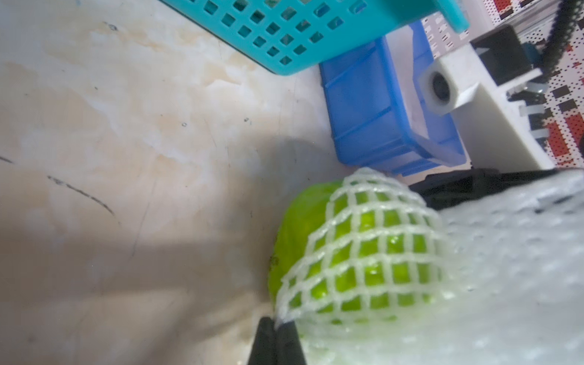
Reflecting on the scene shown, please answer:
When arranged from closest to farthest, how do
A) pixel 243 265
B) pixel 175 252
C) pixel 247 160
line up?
pixel 175 252
pixel 243 265
pixel 247 160

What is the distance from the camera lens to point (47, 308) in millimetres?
73

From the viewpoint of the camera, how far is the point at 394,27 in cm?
13.5

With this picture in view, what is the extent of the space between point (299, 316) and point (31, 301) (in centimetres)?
8.8

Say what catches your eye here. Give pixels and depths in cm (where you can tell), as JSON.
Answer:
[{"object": "blue bin", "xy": [368, 115], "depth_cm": 18.8}, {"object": "white foam net", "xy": [377, 247]}]

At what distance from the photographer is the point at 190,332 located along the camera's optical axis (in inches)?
3.95

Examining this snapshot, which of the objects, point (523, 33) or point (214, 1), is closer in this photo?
point (214, 1)

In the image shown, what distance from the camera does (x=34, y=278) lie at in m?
0.07

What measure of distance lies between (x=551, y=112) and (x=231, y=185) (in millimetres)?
758

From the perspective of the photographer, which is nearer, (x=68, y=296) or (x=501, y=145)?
(x=68, y=296)

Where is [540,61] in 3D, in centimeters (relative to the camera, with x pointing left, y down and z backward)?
(-14.2, -6.5, -15.7)

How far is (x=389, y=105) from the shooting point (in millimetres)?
177

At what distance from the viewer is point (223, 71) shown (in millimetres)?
152

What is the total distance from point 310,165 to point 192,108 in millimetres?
88

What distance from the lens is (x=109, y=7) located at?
0.11 m

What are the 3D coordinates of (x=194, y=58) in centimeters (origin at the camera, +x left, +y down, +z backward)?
(5.5, -6.5, -13.9)

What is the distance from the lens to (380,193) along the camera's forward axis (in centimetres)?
10.5

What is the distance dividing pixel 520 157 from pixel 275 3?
15.6 centimetres
